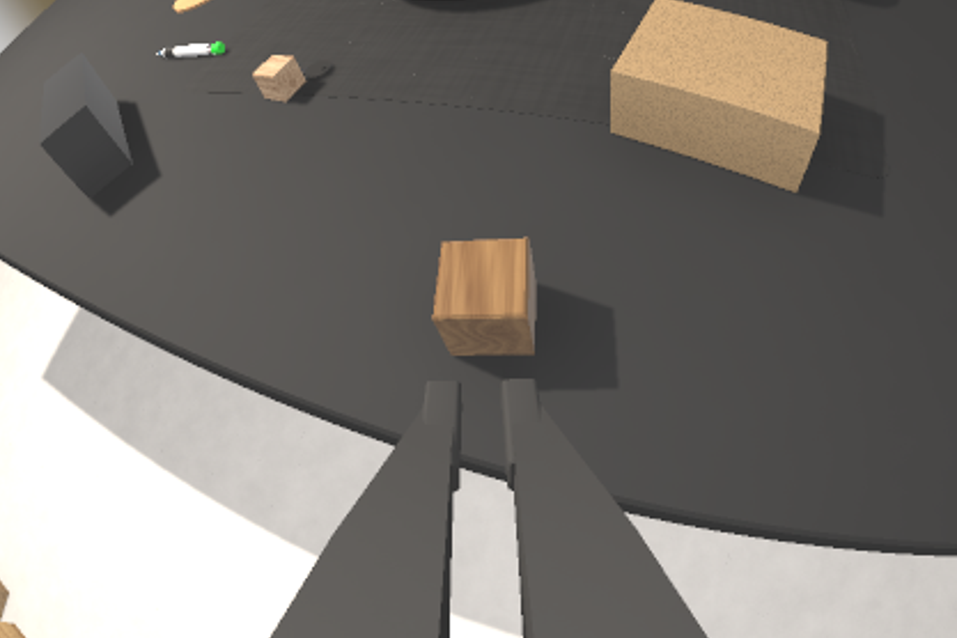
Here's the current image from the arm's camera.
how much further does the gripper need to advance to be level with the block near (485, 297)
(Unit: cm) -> It's 6.9 centimeters.
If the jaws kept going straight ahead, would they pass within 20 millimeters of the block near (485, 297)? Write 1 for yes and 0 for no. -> 1
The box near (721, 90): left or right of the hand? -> Should be right.
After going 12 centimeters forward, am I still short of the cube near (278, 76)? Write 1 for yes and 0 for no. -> 1
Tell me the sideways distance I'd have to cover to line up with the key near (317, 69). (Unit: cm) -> Roughly 11.7 centimeters left.
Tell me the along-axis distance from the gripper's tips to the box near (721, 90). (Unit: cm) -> 13.2 centimeters ahead.
